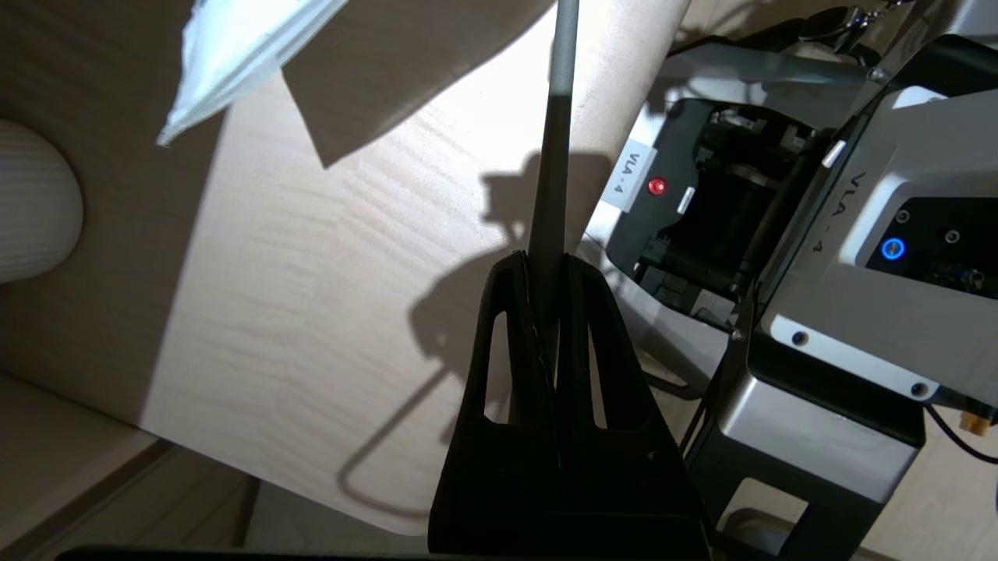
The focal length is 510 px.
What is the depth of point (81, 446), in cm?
28.9
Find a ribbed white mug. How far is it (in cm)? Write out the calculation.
Position in the image: (40, 189)
Endpoints: (41, 137), (41, 272)
Size in pixels = 272 − 137 = 135 px
Physical size ≈ 7.3 cm
Distance from the camera = focal length × physical size / size in pixels = 510 × 7.3 / 135 = 27.6 cm
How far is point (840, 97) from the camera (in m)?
0.711
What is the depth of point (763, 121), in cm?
79.6
